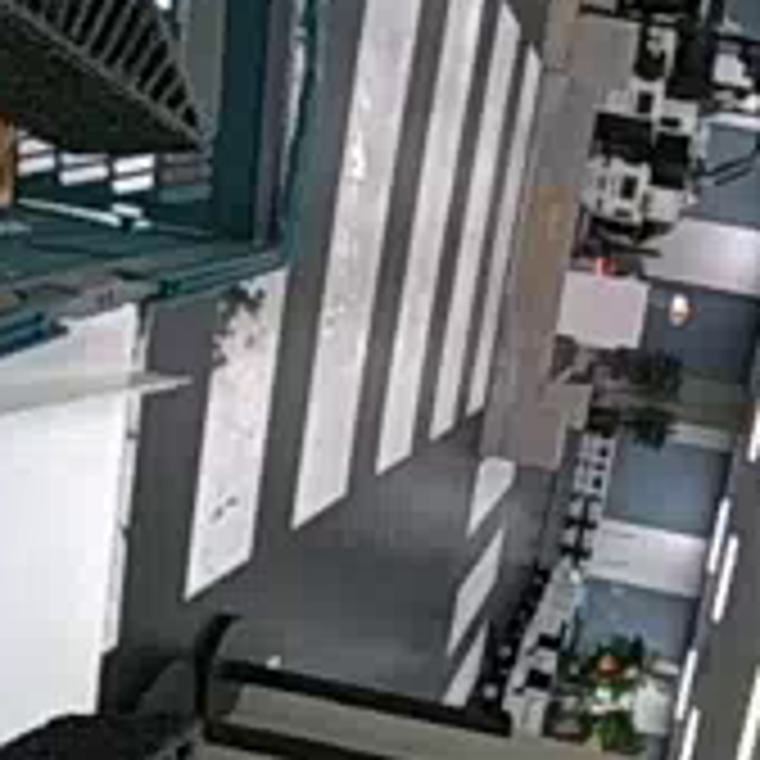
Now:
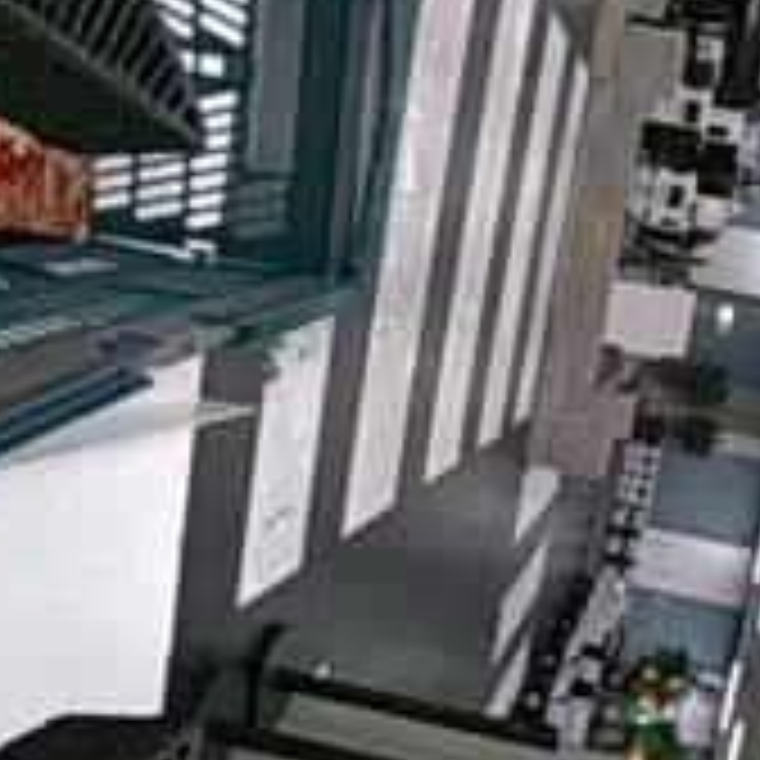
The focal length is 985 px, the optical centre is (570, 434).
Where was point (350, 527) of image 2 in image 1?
[301, 517]
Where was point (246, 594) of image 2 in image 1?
[194, 584]
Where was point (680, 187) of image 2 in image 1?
[633, 178]
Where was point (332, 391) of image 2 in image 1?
[280, 379]
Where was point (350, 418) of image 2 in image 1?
[300, 407]
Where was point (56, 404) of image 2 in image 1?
out of view
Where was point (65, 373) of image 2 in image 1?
out of view
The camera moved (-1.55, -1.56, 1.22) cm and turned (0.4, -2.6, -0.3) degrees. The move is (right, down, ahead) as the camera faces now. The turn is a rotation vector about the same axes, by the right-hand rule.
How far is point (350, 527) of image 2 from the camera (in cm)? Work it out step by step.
Match in image 1: (301, 517)
Lens distortion: small
With the camera's turn undone = (301, 517) rotated by (-0.4, 2.6, 0.3) degrees = (348, 522)
Disparity in y = 522 − 527 = -5 px, too small to triangulate
Estimated depth ≈ 340.3 cm
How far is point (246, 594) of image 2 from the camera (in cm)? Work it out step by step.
Match in image 1: (194, 584)
Lens distortion: small
With the camera's turn undone = (194, 584) rotated by (-0.4, 2.6, 0.3) degrees = (243, 587)
Disparity in y = 587 − 594 = -7 px, too small to triangulate
Estimated depth ≈ 265.6 cm
